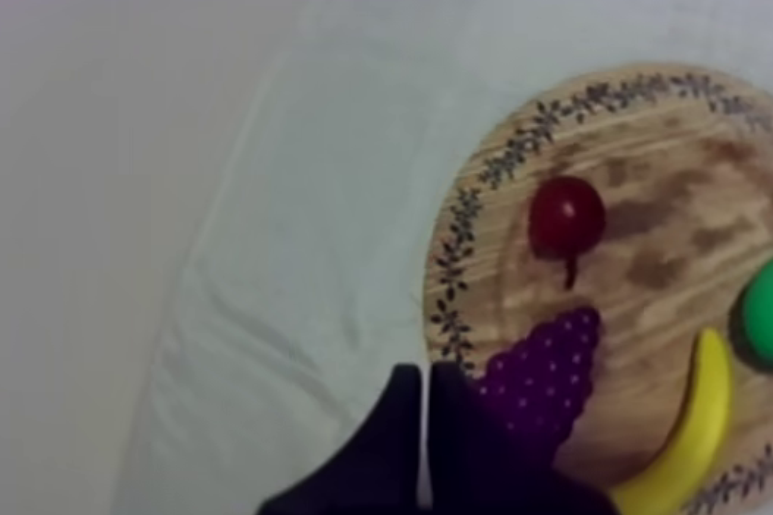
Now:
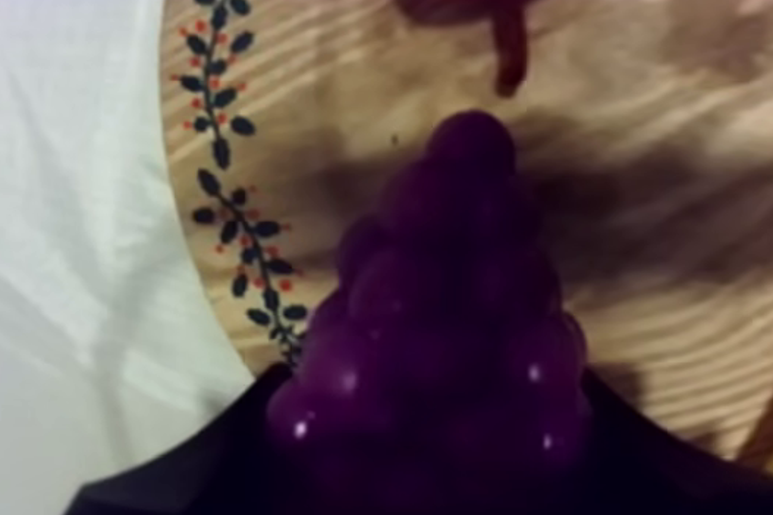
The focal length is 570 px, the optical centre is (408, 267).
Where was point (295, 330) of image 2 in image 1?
[466, 374]
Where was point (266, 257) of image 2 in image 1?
[461, 340]
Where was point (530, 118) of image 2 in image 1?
[576, 299]
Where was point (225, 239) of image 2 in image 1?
[443, 331]
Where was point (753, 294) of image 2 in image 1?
[660, 376]
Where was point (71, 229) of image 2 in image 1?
[347, 316]
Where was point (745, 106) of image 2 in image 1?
[660, 298]
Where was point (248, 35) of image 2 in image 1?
[471, 249]
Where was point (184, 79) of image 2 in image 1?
[438, 259]
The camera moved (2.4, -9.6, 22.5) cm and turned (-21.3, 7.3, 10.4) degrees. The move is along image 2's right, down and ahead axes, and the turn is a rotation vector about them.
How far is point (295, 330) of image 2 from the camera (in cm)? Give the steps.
Same point in image 1: (466, 374)
Lens distortion: small
Corrected for the turn = (466, 374) rotated by (21.3, -7.3, -10.4) degrees = (392, 155)
Disparity in y = 155 - 330 = -175 px
Pixels from centre = 155 - 267 = -112 px
Depth = (focal length · move down - pixels from centre · move ahead) / disparity = (570 · (-9.6) - (-112) · 22.5) / (-175) = (-5472 - (-2520)) / (-175) = -2952 / (-175) = 16.9 cm
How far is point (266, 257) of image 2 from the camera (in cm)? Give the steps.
Same point in image 1: (461, 340)
Lens distortion: small
Corrected for the turn = (461, 340) rotated by (21.3, -7.3, -10.4) degrees = (381, 122)
Disparity in y = 122 - 257 = -135 px
Pixels from centre = 122 - 267 = -145 px
Depth = (focal length · move down - pixels from centre · move ahead) / disparity = (570 · (-9.6) - (-145) · 22.5) / (-135) = (-5472 - (-3262.5)) / (-135) = -2209.5 / (-135) = 16.4 cm
